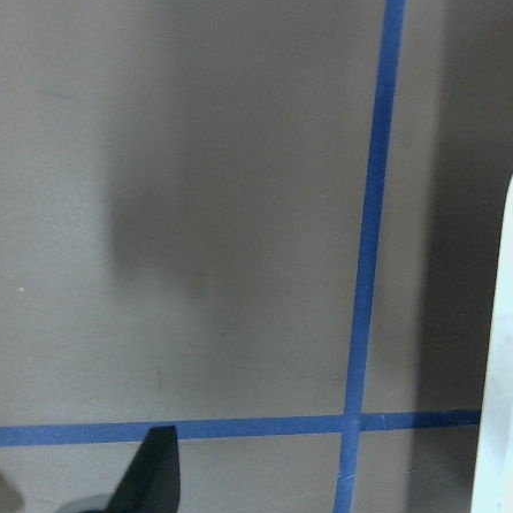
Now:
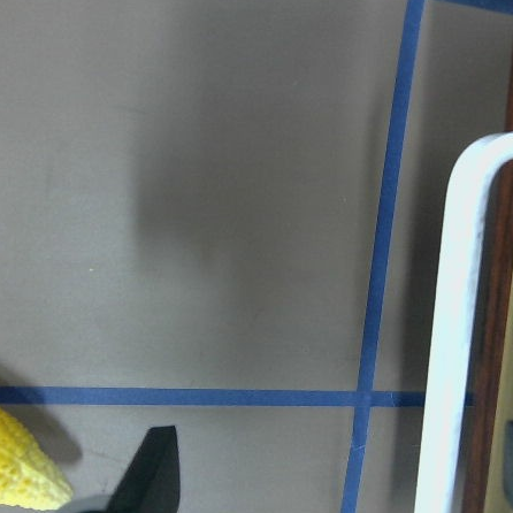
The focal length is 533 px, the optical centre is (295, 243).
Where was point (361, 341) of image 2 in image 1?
[347, 358]
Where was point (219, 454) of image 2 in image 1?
[186, 494]
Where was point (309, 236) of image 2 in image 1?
[284, 240]
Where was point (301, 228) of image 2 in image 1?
[274, 231]
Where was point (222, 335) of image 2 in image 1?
[184, 359]
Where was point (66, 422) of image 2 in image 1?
[2, 467]
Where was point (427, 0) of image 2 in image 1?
out of view
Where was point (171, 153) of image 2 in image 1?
[113, 147]
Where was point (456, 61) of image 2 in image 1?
[451, 30]
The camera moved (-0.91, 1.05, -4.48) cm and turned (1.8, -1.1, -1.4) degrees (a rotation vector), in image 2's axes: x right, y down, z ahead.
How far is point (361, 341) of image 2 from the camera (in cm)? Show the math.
Same point in image 1: (347, 358)
Lens distortion: small
Without the rotation = (347, 358) rotated by (-1.8, 1.1, 1.4) degrees = (355, 377)
Parallax in y = 377 - 341 = 36 px
Pixels from centre = 377 - 243 = 134 px
Depth = (focal length * move down - pixels from centre * move ahead) / parallax = (533 * 1.05 - 134 * (-4.48)) / 36 = (559.65 - (-600.32)) / 36 = 1159.97 / 36 = 32.2 cm
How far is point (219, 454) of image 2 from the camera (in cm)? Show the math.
Same point in image 1: (186, 494)
Lens distortion: small
Without the rotation = (186, 494) rotated by (-1.8, 1.1, 1.4) degrees = (189, 511)
Parallax in y = 511 - 454 = 57 px
Pixels from centre = 511 - 243 = 268 px
Depth = (focal length * move down - pixels from centre * move ahead) / parallax = (533 * 1.05 - 268 * (-4.48)) / 57 = (559.65 - (-1200.64)) / 57 = 1760.29 / 57 = 30.9 cm
